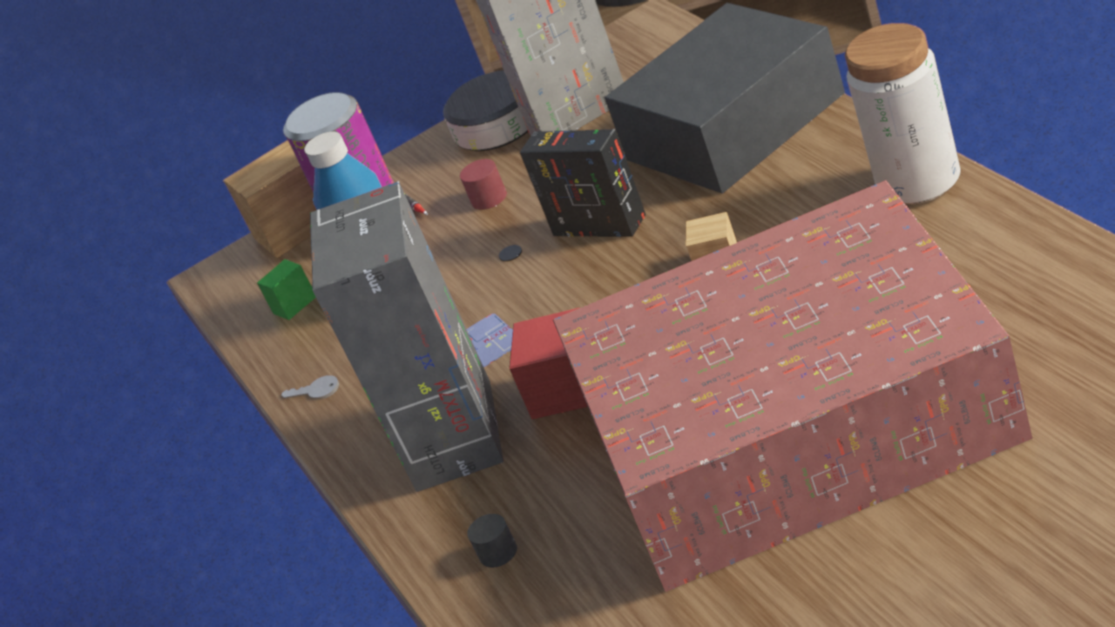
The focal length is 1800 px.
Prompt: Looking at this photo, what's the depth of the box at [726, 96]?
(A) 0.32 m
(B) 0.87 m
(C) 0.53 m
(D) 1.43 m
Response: (D) 1.43 m

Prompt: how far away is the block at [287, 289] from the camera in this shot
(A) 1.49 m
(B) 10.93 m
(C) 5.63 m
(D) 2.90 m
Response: (A) 1.49 m

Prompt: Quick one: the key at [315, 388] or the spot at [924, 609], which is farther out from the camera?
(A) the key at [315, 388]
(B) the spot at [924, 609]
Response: (A) the key at [315, 388]

